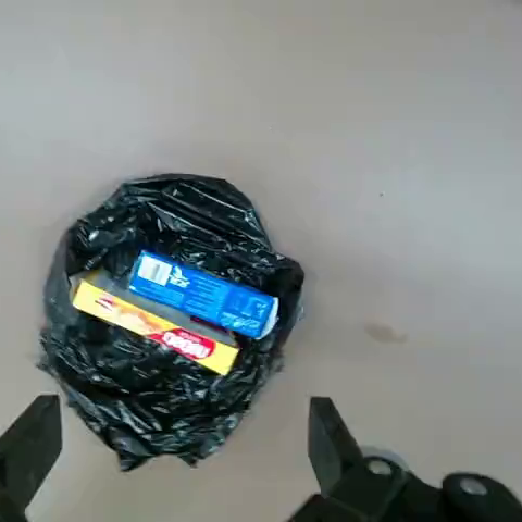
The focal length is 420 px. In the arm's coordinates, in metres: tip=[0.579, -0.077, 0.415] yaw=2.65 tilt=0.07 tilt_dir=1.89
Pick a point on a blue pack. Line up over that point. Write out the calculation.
Blue pack: at (201, 290)
Where the gripper would land: (192, 253)
Error right in the image ≈ 0.011 m
Error up in the image ≈ -0.043 m
Image right, in the arm's axes = (cos(yaw), sin(yaw)) = (cos(2.65), sin(2.65)) = (-0.882, 0.472)
Image up, in the arm's axes = (-sin(yaw), cos(yaw)) = (-0.472, -0.882)
Move = error right × image right + error up × image up = 0.011 × (-0.882, 0.472) + (-0.043) × (-0.472, -0.882) = (0.011, 0.043) m
Goal = tip + move = (0.579, -0.077) + (0.011, 0.043) = (0.590, -0.034) m
Length of the move = √(0.011² + 0.043²) = 0.044 m
Lined up already (within 0.02 m)? 0.044 ≥ 0.02, so no
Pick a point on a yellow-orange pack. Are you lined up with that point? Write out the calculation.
Yellow-orange pack: at (153, 326)
Where the gripper would land: (192, 253)
Error right in the image ≈ -0.044 m
Error up in the image ≈ -0.076 m
Image right, in the arm's axes = (cos(yaw), sin(yaw)) = (cos(2.65), sin(2.65)) = (-0.882, 0.472)
Image up, in the arm's axes = (-sin(yaw), cos(yaw)) = (-0.472, -0.882)
Move = error right × image right + error up × image up = -0.044 × (-0.882, 0.472) + (-0.076) × (-0.472, -0.882) = (0.075, 0.046) m
Goal = tip + move = (0.579, -0.077) + (0.075, 0.046) = (0.654, -0.031) m
Length of the move = √(0.075² + 0.046²) = 0.088 m
Lined up (within 0.02 m)? 0.088 ≥ 0.02, so no
